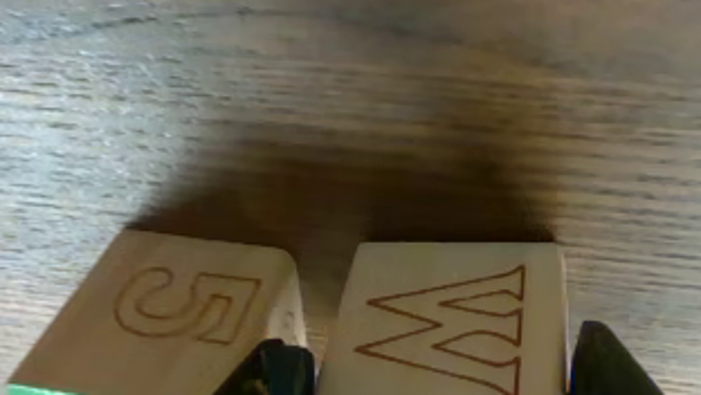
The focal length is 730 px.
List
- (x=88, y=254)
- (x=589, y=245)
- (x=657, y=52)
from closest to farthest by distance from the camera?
(x=657, y=52) < (x=589, y=245) < (x=88, y=254)

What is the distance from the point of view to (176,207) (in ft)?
0.383

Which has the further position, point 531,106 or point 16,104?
point 16,104

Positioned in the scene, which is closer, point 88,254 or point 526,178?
point 526,178

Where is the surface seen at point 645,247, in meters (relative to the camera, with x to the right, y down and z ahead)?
(0.041, 0.007, 0.098)

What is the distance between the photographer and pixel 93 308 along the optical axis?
0.109 meters

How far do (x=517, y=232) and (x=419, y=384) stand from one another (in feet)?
0.096

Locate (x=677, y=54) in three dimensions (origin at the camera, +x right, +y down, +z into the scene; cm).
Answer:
(3.8, -1.6, 8.0)

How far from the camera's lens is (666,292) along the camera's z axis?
10.2 cm

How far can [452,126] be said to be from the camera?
0.308 ft

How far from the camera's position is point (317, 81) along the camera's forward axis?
0.095 metres

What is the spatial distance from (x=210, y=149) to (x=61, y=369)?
3.5 cm

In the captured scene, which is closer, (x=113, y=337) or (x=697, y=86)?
(x=697, y=86)

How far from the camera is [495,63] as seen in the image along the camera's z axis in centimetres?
8.7

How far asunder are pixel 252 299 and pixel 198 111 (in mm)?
28

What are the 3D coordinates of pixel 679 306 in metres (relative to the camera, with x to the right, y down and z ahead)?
(0.048, 0.016, 0.103)

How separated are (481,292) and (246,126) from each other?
3.9cm

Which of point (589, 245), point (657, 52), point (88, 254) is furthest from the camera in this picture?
point (88, 254)

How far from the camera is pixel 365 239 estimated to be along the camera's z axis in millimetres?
111

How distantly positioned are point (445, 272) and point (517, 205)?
0.014 metres

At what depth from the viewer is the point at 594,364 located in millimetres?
77

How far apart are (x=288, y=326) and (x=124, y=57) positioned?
47mm

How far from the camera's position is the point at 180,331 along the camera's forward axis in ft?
0.345
